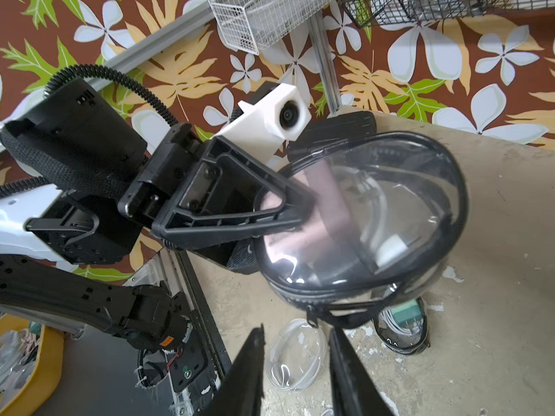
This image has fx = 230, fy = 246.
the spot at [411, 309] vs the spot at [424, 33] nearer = The spot at [411, 309].
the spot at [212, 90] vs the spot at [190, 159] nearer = The spot at [190, 159].
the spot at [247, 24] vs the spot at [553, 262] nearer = The spot at [553, 262].
